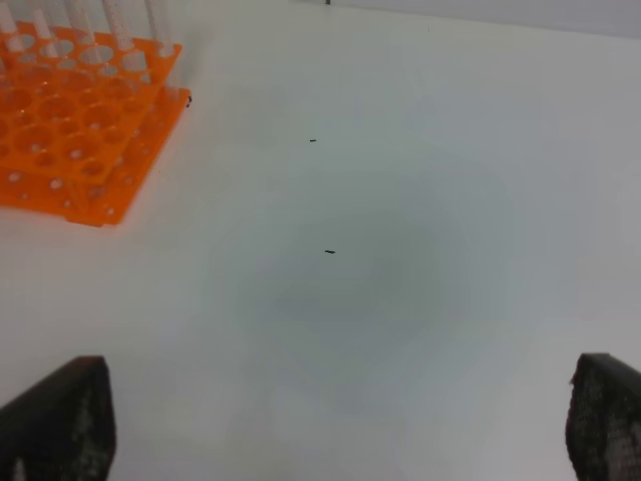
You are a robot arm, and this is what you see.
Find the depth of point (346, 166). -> 53.5 centimetres.
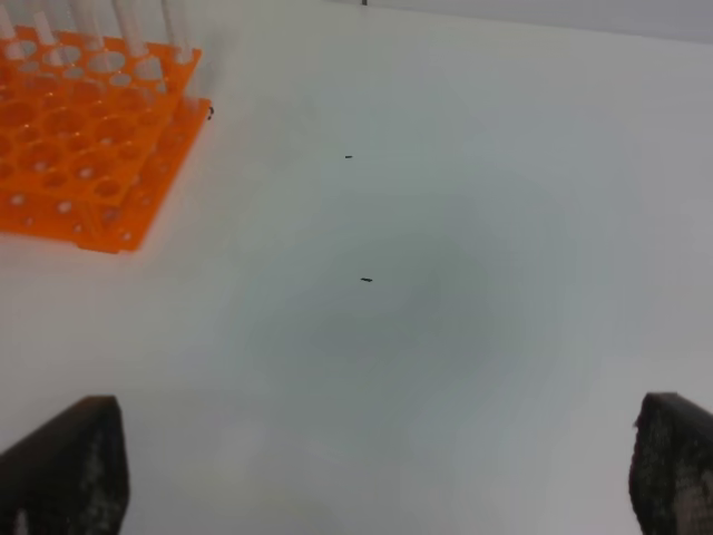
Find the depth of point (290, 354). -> 43.4 centimetres.
